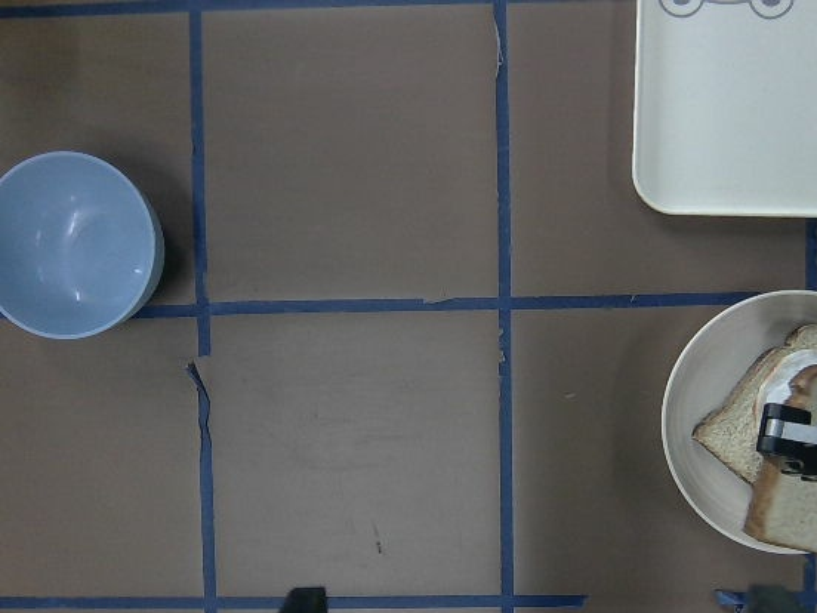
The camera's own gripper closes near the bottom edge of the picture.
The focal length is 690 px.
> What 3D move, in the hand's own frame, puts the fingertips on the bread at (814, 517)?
21.9 cm to the right / 8.8 cm down / 30.9 cm forward
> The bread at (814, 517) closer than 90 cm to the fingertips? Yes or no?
yes
